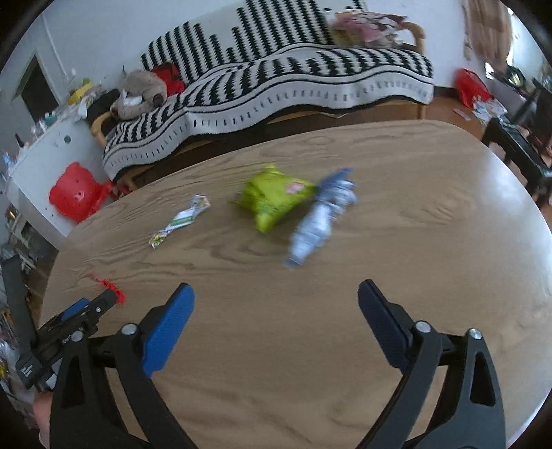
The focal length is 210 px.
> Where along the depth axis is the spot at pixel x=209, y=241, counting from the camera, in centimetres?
24.8 centimetres
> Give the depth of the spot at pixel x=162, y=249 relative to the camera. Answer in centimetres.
26.4 centimetres
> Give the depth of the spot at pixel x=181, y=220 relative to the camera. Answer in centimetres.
27.4 centimetres
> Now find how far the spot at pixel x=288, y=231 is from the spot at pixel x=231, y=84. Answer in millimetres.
720 millimetres
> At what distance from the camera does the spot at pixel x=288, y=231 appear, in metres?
0.227 metres
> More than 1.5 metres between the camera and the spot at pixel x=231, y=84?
no
